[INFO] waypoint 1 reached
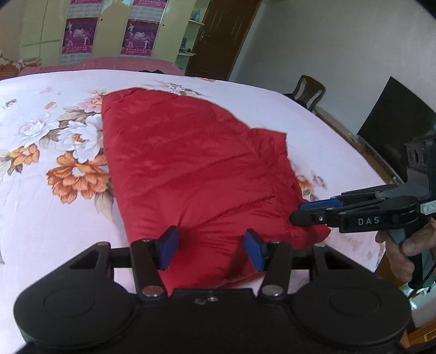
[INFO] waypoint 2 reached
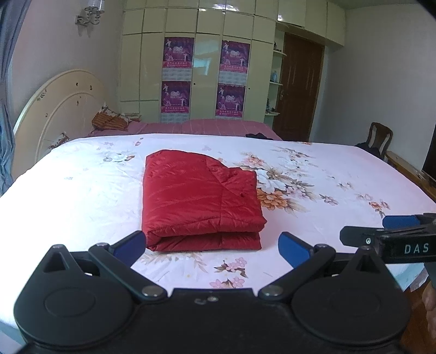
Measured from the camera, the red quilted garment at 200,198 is thirty-seven centimetres away.
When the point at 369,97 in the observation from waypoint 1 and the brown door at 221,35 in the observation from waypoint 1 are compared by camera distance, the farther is the brown door at 221,35 in the observation from waypoint 1.
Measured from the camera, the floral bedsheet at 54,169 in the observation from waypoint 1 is twenty-one centimetres away.
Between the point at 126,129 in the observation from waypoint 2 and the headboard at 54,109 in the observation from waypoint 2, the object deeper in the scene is the point at 126,129 in the observation from waypoint 2.
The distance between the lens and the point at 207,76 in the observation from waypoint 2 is two hundred twenty-seven centimetres.
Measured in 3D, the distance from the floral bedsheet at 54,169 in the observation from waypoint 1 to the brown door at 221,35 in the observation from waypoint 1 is three hundred six centimetres.
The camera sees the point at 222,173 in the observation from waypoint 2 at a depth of forty-eight centimetres.
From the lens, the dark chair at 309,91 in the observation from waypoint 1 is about one hundred ninety-five centimetres away.
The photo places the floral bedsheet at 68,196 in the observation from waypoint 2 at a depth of forty-three centimetres.
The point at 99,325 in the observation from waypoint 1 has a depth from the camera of four centimetres.
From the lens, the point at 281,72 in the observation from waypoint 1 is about two hundred twenty-six centimetres away.
